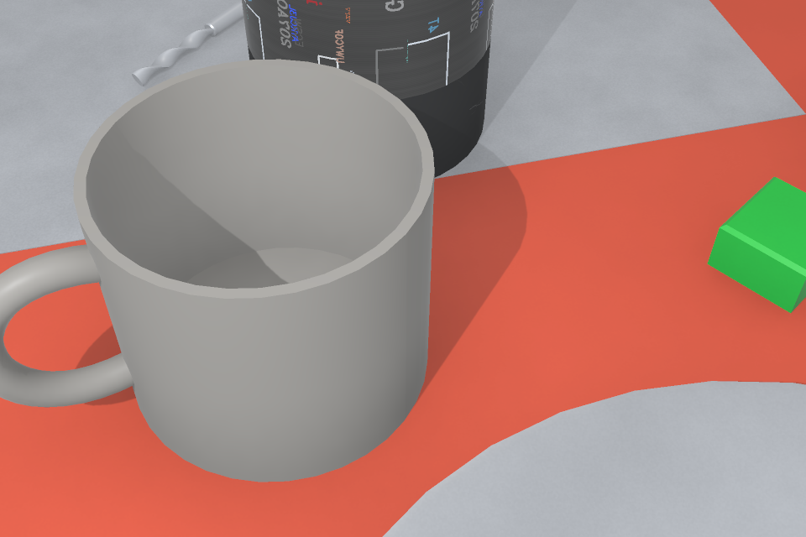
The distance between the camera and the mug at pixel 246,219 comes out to 0.325 metres.
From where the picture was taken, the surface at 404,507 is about 0.276 metres away.
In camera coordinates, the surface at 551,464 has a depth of 0.265 metres.
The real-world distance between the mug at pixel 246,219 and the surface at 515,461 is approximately 0.121 metres.
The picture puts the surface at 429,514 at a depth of 0.252 metres.
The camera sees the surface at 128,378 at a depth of 0.279 metres.
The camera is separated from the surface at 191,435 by 0.272 metres.
